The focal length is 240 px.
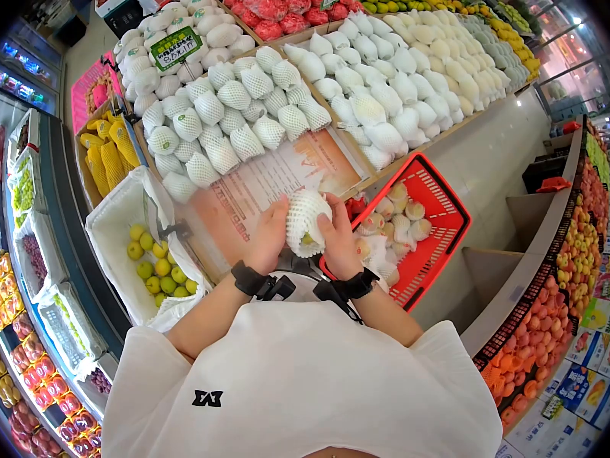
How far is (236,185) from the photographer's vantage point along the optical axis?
681mm

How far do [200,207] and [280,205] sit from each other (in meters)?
0.416

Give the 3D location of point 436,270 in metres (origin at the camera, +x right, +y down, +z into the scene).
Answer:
(0.420, 0.129, 0.657)

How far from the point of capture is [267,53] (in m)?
0.565

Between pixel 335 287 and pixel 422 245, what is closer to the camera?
pixel 335 287

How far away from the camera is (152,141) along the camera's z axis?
531 mm

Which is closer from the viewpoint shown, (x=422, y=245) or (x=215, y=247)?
(x=215, y=247)

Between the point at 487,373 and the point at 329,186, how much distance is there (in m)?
1.059

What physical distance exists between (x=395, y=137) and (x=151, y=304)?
94.8cm

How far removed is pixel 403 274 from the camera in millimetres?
765

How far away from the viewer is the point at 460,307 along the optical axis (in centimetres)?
153.7

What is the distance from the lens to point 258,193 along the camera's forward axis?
68.1 centimetres

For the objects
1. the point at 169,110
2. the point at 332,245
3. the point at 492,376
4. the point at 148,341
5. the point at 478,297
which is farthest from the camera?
the point at 478,297

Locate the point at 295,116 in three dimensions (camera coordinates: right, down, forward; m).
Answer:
(-0.028, -0.334, 0.639)

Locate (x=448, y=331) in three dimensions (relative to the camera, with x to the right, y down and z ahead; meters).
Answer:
(0.221, 0.155, 0.285)

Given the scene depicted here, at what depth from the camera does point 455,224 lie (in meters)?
0.732

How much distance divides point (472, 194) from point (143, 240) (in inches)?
88.85

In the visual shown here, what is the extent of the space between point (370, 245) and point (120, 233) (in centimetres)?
84.6

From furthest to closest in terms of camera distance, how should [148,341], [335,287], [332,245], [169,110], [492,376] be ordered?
[492,376] > [169,110] > [335,287] > [332,245] > [148,341]

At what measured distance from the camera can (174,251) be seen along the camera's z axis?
0.547 m

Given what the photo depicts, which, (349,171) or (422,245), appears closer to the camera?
(349,171)

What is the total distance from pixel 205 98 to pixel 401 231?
31.04 inches

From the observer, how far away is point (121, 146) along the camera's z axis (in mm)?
577
